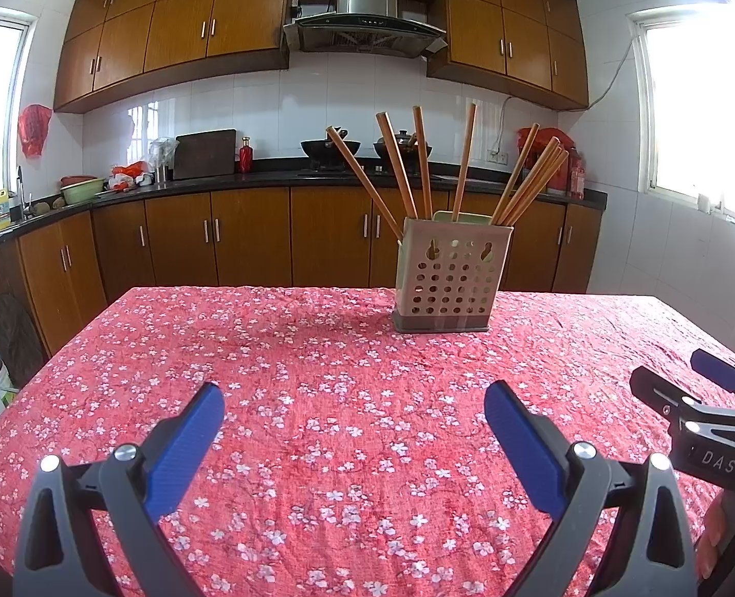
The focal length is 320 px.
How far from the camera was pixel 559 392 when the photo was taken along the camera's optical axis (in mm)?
284

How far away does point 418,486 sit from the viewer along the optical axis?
19.2 centimetres

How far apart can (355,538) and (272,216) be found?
139.6cm

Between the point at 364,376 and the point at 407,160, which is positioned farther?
the point at 407,160

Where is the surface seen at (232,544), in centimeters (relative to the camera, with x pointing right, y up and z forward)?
(-8.0, -15.0, 13.6)

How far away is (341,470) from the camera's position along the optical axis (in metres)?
0.20

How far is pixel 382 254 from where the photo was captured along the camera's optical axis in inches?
60.40

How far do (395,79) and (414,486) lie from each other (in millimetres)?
2134

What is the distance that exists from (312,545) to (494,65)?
2.10 meters

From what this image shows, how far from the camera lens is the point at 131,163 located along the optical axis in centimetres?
158.1

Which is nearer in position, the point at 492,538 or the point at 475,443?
the point at 492,538

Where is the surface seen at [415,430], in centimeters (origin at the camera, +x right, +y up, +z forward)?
(4.0, -11.0, 24.4)

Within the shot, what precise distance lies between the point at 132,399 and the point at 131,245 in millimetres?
1500

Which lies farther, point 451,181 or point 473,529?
point 451,181

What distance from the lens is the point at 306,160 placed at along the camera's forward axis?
1793mm

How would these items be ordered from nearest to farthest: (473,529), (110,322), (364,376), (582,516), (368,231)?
(582,516) < (473,529) < (364,376) < (110,322) < (368,231)

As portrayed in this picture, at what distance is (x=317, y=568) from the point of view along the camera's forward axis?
130 mm

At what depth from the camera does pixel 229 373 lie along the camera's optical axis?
0.29 metres

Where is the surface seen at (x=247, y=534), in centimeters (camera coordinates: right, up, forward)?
(-7.3, -14.7, 14.5)

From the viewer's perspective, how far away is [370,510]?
6.80 inches

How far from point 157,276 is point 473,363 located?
1613mm

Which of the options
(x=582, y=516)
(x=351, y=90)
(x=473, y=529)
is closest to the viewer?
(x=582, y=516)

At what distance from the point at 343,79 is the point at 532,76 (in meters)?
1.20
